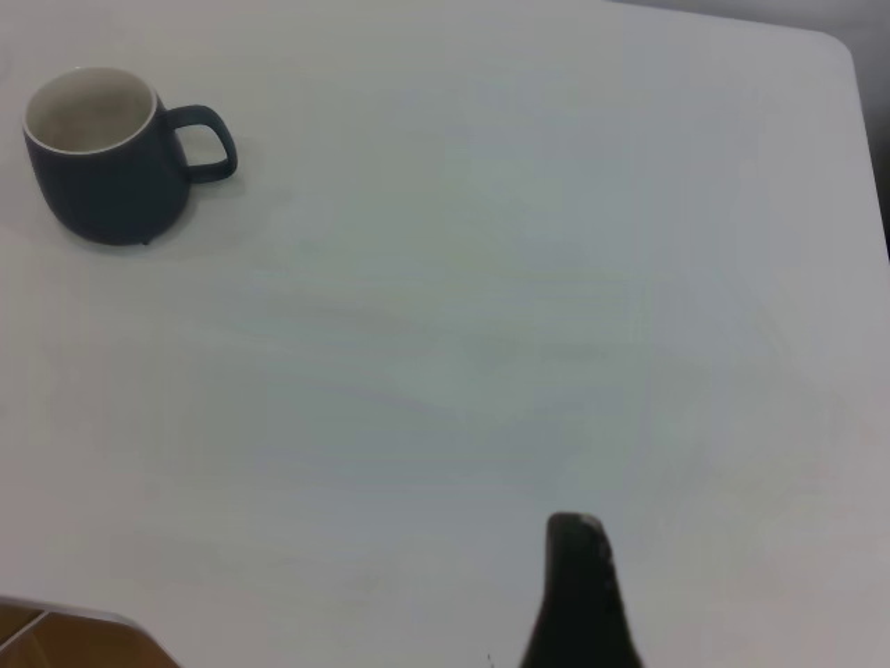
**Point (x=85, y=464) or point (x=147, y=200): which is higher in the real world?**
Point (x=147, y=200)

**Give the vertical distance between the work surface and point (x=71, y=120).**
About 5.5 cm

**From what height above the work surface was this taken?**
About 45.8 cm

